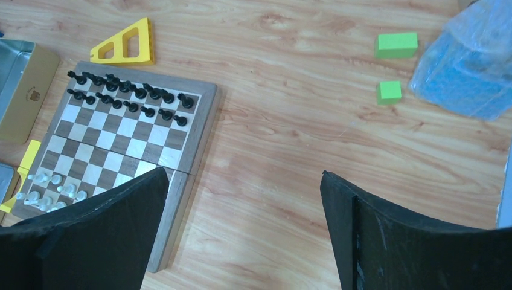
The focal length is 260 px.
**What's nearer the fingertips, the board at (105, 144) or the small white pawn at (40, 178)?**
The board.

